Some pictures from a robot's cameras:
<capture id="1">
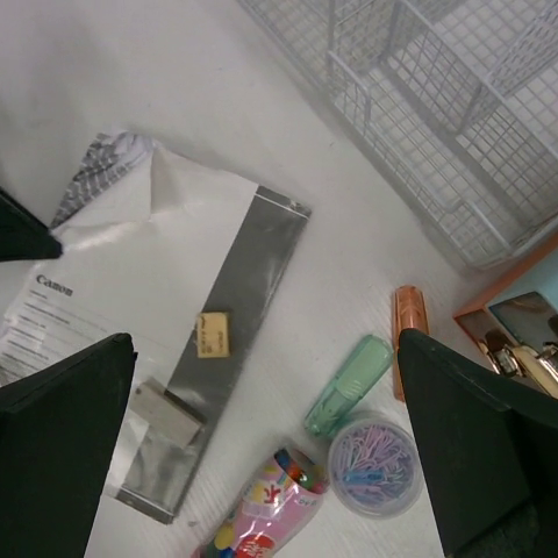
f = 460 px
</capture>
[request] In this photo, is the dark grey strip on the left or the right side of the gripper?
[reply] left
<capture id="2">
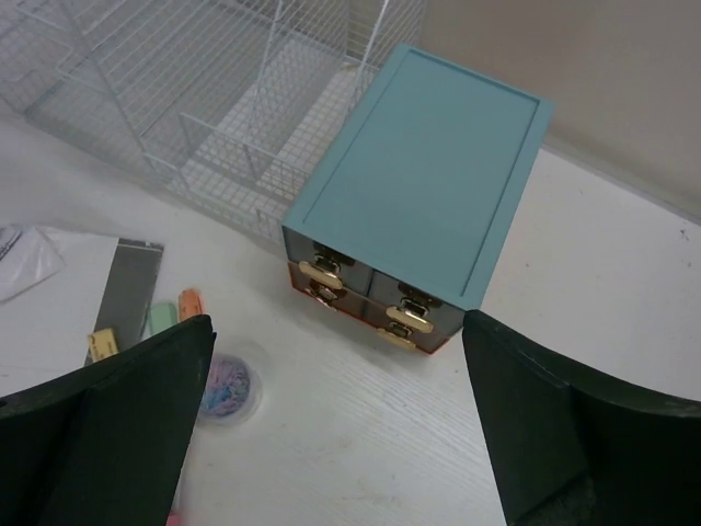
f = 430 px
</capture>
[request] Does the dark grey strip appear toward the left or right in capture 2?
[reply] left
